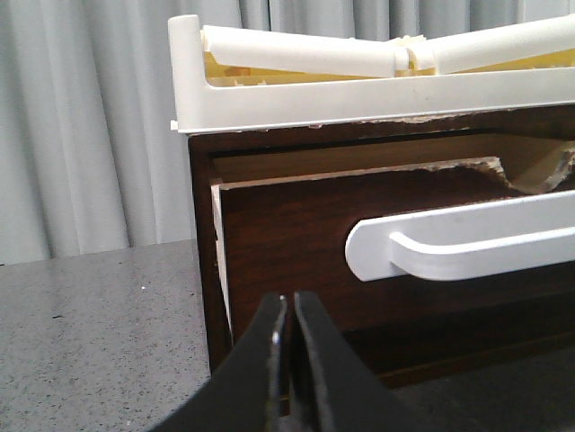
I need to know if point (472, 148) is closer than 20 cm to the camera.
no

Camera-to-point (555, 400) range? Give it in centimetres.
Estimated at 33.0 cm.

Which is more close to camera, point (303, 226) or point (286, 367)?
The closer one is point (286, 367).

